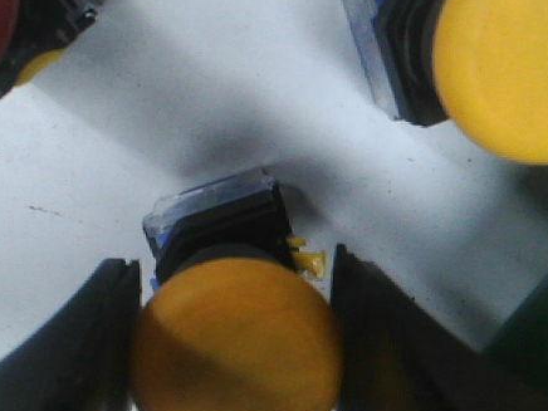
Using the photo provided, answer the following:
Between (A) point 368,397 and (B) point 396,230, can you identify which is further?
(B) point 396,230

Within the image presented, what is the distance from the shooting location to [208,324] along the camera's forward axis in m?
0.10

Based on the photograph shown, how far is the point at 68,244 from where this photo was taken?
176mm

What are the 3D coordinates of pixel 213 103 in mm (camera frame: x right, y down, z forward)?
(-17, -28, 169)

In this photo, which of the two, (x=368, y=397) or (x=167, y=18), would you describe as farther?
(x=167, y=18)

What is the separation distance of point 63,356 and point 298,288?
0.134ft

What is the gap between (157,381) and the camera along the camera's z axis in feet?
0.34

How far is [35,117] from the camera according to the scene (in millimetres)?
164

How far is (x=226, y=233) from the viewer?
0.470 ft

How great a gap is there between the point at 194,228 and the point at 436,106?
0.06 meters

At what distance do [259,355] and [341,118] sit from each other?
0.289ft

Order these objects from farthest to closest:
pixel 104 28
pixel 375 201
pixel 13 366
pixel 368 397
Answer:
pixel 375 201 > pixel 104 28 > pixel 368 397 > pixel 13 366

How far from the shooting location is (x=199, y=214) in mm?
145

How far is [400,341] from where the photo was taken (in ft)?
0.30

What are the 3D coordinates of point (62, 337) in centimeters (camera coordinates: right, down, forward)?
(-3.0, 1.9, 8.9)

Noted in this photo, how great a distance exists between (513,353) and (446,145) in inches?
2.73

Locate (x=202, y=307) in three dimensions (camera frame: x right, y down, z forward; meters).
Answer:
(-0.012, 0.017, 0.103)

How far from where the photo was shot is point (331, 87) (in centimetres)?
17.1

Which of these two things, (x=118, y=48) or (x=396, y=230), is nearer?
(x=118, y=48)

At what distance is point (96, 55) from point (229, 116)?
0.04 metres

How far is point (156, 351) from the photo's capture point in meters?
0.10

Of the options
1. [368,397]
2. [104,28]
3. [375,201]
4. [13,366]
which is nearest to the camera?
[13,366]

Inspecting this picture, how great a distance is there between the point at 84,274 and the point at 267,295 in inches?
3.64
